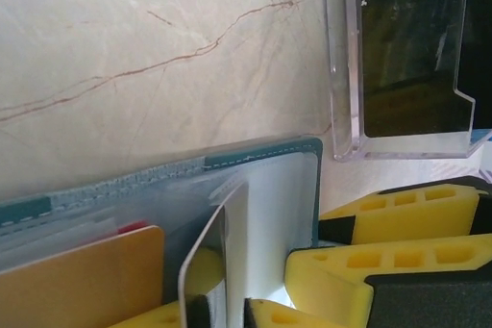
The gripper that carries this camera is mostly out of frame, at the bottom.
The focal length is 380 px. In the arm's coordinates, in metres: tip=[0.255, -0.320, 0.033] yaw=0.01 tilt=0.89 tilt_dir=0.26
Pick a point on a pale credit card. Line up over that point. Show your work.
Pale credit card: at (211, 262)
Spot straight below the gripper: (215, 313)
Error right in the picture ≈ -0.001 m
Error up in the picture ≈ 0.015 m
Picture right, in the arm's axes = (cos(yaw), sin(yaw)) = (cos(0.01), sin(0.01)) = (1.000, 0.010)
Picture up, in the arm's axes = (-sin(yaw), cos(yaw)) = (-0.010, 1.000)
Move = error right × picture right + error up × picture up = -0.001 × (1.000, 0.010) + 0.015 × (-0.010, 1.000) = (-0.001, 0.015) m
Goal = tip + move = (0.255, -0.320) + (-0.001, 0.015) = (0.254, -0.305) m
Length of the move = √((-0.001)² + 0.015²) = 0.015 m
Lined up before the move (within 0.02 m)? 0.015 < 0.02, so yes
